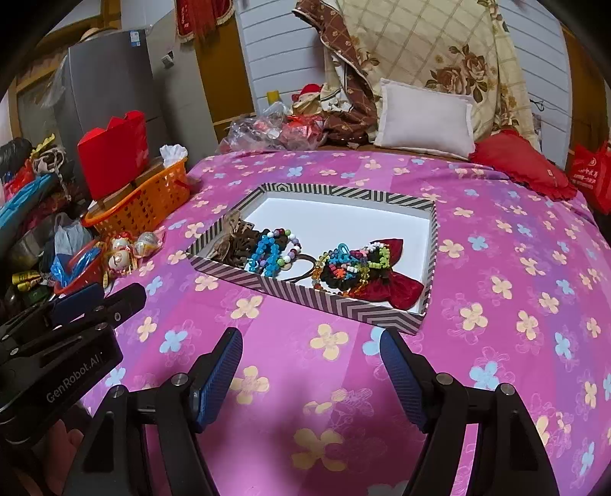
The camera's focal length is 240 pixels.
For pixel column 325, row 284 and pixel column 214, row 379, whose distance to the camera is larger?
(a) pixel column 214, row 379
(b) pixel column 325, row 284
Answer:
(b)
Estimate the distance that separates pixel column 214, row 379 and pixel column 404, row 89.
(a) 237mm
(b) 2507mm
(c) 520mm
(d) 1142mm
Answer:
(d)
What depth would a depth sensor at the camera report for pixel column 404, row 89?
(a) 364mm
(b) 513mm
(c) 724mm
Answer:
(c)
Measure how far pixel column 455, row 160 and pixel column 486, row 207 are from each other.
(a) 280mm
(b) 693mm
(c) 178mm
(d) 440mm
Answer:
(d)
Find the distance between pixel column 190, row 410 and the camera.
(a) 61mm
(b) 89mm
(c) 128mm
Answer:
(a)
